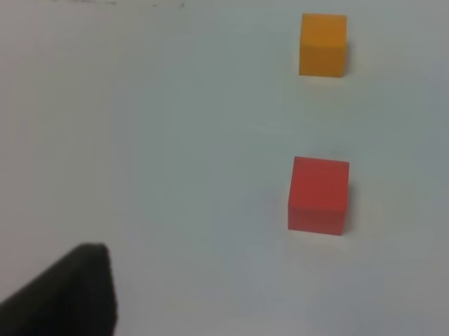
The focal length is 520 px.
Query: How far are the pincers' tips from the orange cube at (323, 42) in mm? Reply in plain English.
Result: Straight-line range from the fingertips to the orange cube at (323, 42): 310 millimeters.
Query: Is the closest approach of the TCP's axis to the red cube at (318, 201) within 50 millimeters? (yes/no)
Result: No
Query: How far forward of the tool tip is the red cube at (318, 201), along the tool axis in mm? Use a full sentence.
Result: Moving straight along its axis, the tool tip reaches the level of the red cube at (318, 201) after 190 millimeters.
